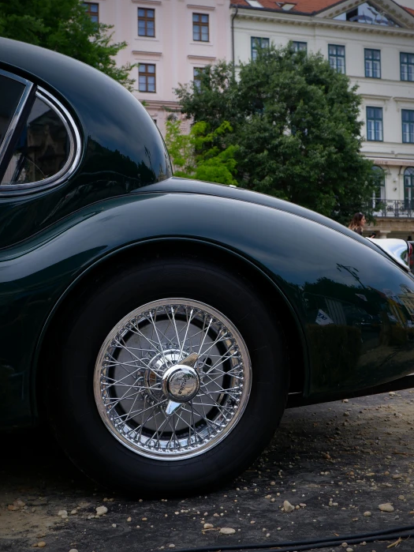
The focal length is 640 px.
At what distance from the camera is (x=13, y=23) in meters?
13.8

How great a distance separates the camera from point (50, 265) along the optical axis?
232 cm

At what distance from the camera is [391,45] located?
1772 inches

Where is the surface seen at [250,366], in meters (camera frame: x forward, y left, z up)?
(2.49, -0.17, -0.35)

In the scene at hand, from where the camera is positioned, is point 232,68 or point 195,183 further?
point 232,68

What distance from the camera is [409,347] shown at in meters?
2.63

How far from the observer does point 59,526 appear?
214cm

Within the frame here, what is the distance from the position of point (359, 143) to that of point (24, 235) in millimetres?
29811

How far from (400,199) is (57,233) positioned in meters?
45.0

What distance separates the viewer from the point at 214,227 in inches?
98.6

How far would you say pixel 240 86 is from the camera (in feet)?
104

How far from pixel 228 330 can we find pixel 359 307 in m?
0.54

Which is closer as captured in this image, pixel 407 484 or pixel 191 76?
pixel 407 484

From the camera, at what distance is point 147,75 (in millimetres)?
39154

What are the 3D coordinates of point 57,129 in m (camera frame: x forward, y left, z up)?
(2.52, 0.59, 0.58)

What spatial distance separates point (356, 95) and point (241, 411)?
3218cm

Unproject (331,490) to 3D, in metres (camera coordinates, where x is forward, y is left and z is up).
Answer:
(2.45, -0.47, -0.82)

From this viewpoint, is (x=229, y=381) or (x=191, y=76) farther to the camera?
(x=191, y=76)

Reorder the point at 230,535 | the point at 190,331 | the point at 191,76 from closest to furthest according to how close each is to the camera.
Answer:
the point at 230,535 < the point at 190,331 < the point at 191,76

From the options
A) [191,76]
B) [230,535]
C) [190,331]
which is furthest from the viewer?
[191,76]

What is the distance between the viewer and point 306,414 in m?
4.00

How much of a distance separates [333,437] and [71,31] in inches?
575

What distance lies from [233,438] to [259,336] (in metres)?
0.40
